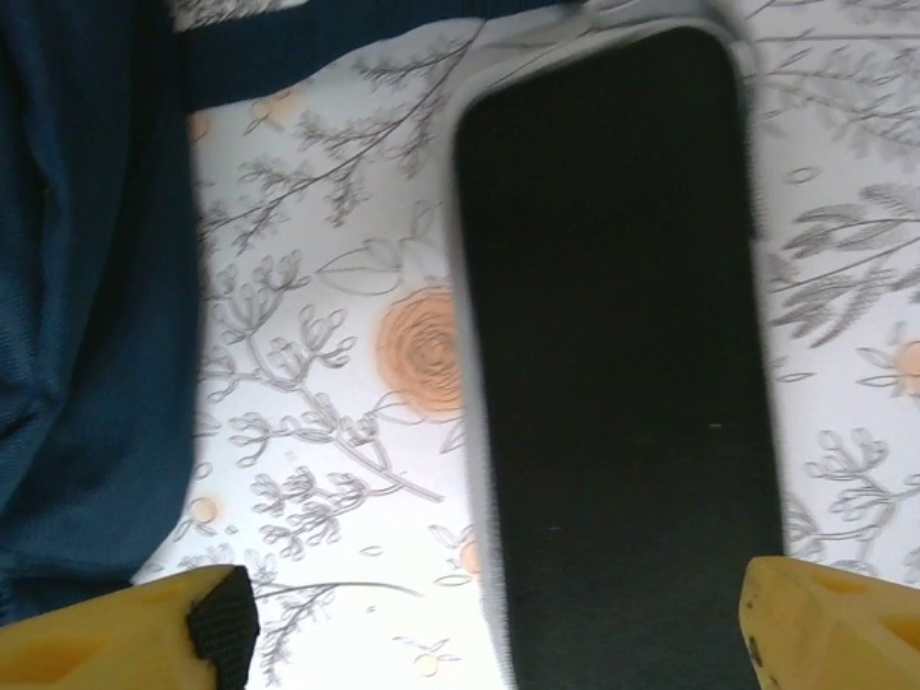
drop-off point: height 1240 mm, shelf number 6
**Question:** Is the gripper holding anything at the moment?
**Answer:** No, its yellow fingers are spread apart and don't appear to be gripping anything.

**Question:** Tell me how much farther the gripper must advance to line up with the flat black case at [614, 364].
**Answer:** About 70 millimetres.

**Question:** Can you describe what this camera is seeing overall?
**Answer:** A long black object with rounded corners and a pale edge lies on a white surface printed with grey sprigs and orange flowers. Dark blue cloth is on the left and runs along the top. Two yellow gripper fingers show at the bottom corners.

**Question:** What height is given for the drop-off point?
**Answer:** The drop-off height is 1240 mm.

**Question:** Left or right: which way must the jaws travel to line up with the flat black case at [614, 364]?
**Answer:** Right.

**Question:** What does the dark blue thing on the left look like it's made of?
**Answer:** It looks like it's made of woven or knitted fabric.

